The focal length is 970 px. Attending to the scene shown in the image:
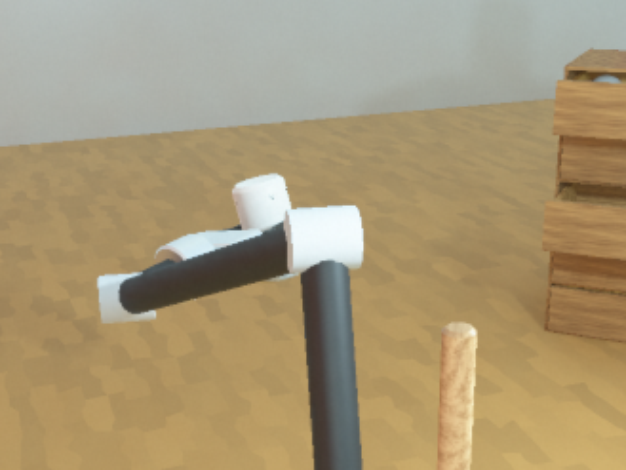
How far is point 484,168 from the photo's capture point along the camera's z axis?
2901 millimetres

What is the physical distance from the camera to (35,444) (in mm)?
1385

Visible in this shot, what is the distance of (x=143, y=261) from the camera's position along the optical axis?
7.043ft

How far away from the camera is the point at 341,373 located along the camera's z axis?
2.633ft

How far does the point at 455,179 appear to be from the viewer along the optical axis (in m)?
2.779

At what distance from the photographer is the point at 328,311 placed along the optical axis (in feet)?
2.632
